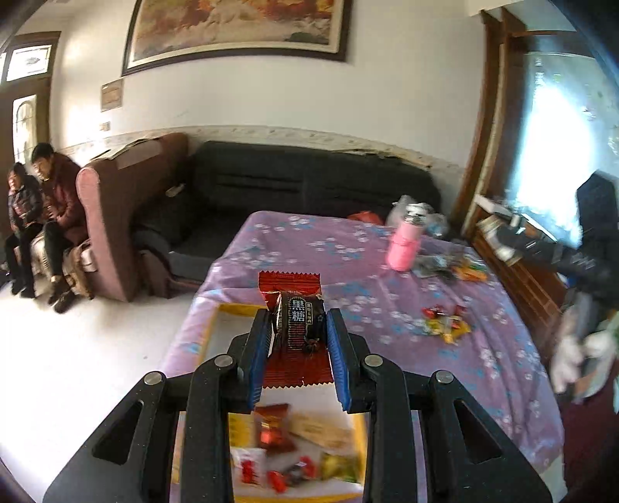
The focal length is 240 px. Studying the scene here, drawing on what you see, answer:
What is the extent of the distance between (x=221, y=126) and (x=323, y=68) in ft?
2.90

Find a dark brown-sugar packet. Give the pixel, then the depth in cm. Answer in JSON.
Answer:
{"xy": [296, 323], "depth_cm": 11.2}

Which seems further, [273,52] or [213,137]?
[213,137]

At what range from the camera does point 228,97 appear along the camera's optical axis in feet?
4.80

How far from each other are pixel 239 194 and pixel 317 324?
1.56 m

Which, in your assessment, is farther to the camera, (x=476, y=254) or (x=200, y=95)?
(x=200, y=95)

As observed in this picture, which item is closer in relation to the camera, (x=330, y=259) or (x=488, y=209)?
(x=330, y=259)

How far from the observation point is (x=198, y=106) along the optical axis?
1492 millimetres

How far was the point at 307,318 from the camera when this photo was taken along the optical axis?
11.3cm

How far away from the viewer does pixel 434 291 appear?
22.02 inches

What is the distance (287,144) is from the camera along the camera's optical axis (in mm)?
1654

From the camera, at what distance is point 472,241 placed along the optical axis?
4.588 feet

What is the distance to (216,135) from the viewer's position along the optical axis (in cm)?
161.2

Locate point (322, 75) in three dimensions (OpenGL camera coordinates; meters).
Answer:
(0.174, 1.285, -1.364)

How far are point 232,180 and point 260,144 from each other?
1.151ft

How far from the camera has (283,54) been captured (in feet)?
4.16

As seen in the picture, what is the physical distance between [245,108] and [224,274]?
1537mm

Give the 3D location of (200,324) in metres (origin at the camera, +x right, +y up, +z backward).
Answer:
(-0.176, -0.127, -0.392)

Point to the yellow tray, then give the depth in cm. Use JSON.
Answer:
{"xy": [217, 310], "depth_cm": 39.1}
